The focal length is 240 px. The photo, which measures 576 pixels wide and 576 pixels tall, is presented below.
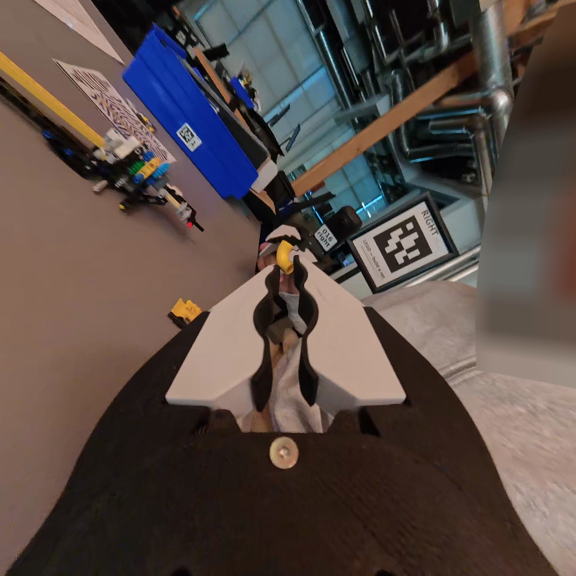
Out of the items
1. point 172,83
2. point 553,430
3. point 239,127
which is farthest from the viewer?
point 239,127

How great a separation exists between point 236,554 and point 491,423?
0.990 feet

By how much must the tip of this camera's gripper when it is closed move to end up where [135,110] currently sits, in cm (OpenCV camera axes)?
(-25.3, -28.0, 24.9)

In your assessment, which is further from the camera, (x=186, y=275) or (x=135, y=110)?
(x=135, y=110)

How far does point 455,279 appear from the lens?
9.162 feet

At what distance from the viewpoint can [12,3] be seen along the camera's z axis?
0.906ft

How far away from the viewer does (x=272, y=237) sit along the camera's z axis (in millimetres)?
311

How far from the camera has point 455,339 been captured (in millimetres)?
325

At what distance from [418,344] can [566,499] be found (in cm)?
17.7

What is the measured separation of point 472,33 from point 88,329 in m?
3.250

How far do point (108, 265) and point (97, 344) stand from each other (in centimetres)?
7.3

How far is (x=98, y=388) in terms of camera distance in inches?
5.91

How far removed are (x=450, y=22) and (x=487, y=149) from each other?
1170 mm

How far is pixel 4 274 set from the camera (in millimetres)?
139

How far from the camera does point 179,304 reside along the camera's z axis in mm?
244

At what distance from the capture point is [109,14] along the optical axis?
1.695 metres

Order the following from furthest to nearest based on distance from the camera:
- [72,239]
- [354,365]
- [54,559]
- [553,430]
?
[553,430]
[72,239]
[354,365]
[54,559]

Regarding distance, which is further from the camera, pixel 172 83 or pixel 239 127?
pixel 239 127

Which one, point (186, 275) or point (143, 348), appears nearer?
point (143, 348)

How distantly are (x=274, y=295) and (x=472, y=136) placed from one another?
3196 mm

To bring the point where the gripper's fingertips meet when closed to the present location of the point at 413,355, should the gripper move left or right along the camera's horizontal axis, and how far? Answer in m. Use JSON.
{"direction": "right", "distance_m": 0.040}

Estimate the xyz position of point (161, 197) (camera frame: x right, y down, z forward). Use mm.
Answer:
(-151, -108, 289)

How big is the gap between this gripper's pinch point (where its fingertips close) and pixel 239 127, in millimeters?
518

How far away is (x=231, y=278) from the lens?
389 mm

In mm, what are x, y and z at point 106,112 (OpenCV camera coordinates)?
(-246, -237, 327)

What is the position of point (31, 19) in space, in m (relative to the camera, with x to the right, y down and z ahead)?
(-0.309, -0.324, 0.292)

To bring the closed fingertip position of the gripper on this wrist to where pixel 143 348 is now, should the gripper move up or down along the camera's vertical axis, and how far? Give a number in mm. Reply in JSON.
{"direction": "down", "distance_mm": 62}
